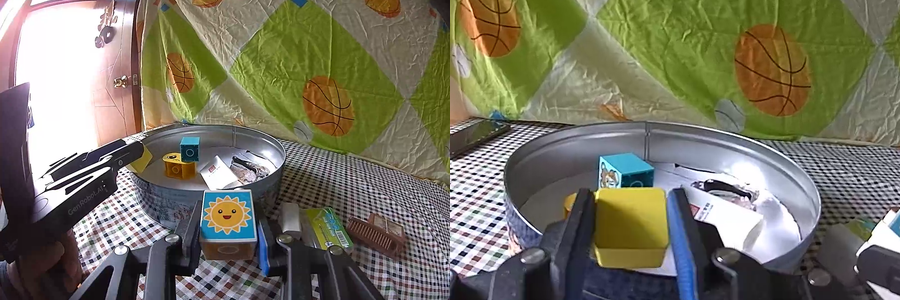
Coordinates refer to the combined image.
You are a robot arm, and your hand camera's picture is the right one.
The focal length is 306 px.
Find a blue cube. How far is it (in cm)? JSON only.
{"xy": [626, 171], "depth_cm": 23.0}
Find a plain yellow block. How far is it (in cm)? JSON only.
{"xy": [632, 224], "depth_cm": 11.8}
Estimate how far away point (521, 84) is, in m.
0.521
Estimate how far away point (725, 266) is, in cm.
7.3
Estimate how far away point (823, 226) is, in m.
0.262
